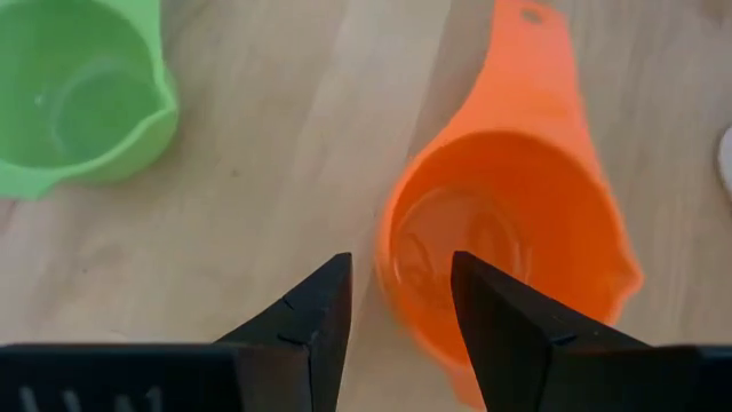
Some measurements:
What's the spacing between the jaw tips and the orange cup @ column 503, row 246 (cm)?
About 6 cm from the orange cup @ column 503, row 246.

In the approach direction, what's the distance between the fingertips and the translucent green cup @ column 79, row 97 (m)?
0.05 m in the pointing direction.

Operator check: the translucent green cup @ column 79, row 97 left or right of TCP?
Left, no doubt.

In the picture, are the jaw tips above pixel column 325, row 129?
No.

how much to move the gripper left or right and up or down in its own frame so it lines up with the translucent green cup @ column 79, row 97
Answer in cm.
Shift 12 cm to the left and 5 cm up.

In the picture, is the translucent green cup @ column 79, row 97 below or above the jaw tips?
The translucent green cup @ column 79, row 97 appears above the jaw tips in the picture.

